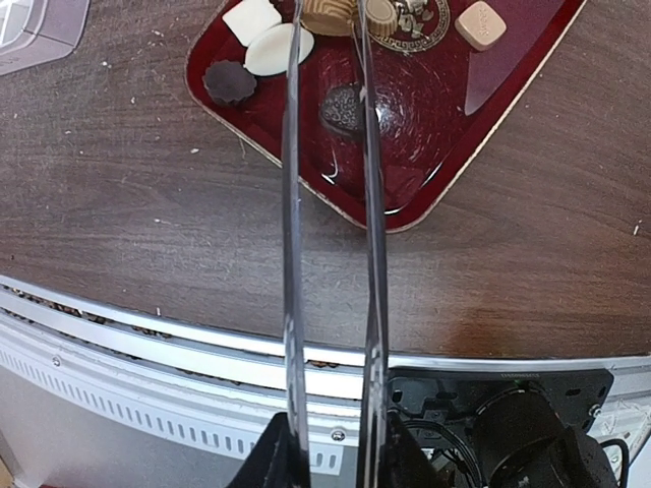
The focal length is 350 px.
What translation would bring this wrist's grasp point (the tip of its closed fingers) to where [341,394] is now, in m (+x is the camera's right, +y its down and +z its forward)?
(0.006, 0.056, 0.140)

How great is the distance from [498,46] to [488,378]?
8.70 inches

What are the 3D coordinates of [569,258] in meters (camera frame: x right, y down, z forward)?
(0.162, 0.012, 0.197)

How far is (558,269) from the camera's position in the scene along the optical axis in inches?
7.84

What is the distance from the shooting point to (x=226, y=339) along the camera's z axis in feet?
0.754

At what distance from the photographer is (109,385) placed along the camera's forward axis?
250 millimetres

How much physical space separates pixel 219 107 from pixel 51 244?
200 mm

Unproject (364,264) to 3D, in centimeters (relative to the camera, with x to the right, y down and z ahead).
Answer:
(2.1, 1.4, 20.9)

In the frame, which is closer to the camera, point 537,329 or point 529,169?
point 529,169

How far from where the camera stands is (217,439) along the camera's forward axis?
250 mm

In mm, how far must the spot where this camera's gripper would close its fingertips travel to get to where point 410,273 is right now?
130

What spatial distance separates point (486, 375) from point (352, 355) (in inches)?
3.92

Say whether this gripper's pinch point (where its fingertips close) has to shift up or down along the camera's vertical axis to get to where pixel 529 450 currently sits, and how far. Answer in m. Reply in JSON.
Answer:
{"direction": "down", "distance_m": 0.071}

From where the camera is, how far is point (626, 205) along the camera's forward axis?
0.605 feet

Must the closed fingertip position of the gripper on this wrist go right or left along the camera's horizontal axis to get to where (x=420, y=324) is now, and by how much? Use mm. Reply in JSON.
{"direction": "right", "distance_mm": 57}

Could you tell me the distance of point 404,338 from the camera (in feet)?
0.716

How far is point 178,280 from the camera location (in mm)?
223

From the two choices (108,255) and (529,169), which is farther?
(108,255)

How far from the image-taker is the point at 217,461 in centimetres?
25.7

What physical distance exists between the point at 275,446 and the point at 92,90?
263 millimetres

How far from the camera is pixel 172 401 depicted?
0.805 feet

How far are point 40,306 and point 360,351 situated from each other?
0.983ft

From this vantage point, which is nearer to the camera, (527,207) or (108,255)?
(527,207)

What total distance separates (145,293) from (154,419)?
0.125m

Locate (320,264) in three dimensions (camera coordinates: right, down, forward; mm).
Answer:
(-6, 14, 212)
